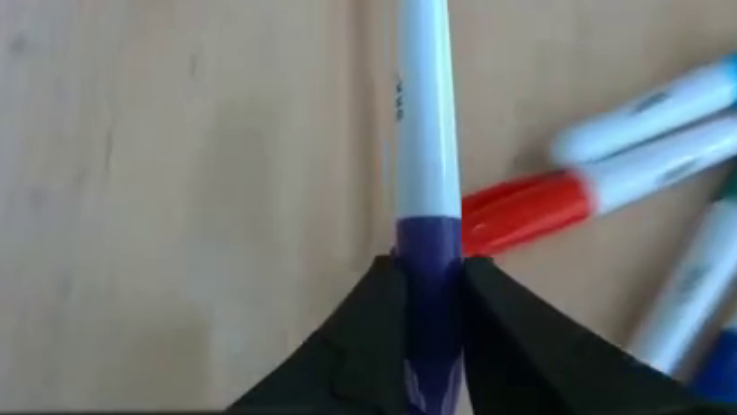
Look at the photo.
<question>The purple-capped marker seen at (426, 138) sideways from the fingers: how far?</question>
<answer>left: 0.3 centimetres</answer>
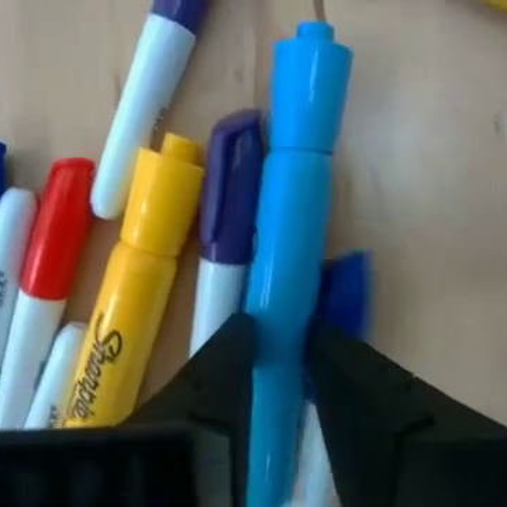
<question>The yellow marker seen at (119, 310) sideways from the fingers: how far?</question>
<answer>left: 4.0 centimetres</answer>
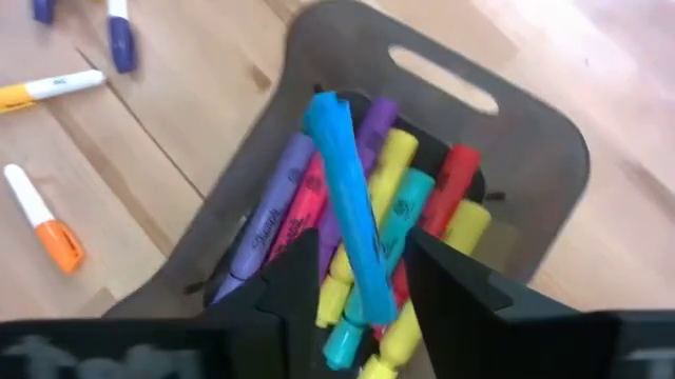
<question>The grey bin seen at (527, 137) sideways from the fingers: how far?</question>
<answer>right: 7.8 centimetres</answer>
